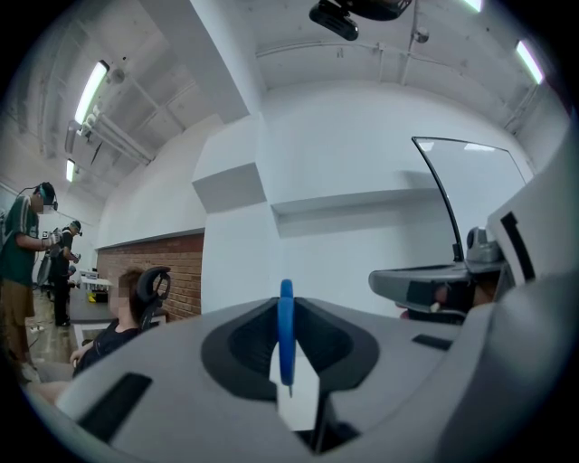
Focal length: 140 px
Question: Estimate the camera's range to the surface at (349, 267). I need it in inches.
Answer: I'd say 26.9in.

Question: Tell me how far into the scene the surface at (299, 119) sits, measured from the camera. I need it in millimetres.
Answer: 878mm.

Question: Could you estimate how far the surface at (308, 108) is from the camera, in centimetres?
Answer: It's roughly 91.6cm from the lens.

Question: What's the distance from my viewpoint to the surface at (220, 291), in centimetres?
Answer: Roughly 60.0cm.

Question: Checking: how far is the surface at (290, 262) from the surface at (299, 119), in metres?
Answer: roughly 1.045m

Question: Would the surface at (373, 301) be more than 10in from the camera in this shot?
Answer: Yes

